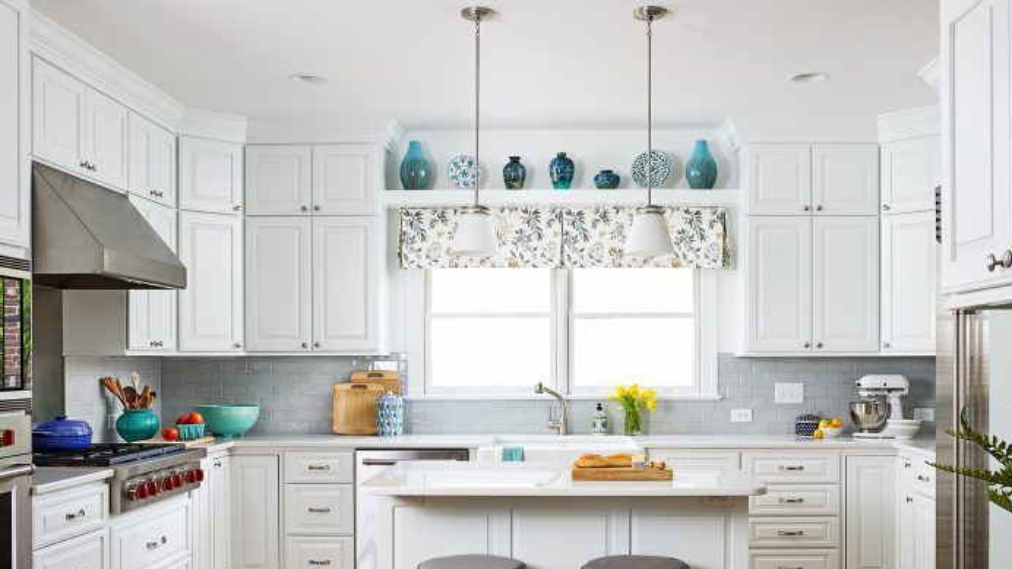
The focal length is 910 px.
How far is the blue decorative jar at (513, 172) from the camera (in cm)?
552.3
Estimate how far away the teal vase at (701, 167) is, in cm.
554.3
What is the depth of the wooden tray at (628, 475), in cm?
334.2
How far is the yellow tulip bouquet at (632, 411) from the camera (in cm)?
552.3
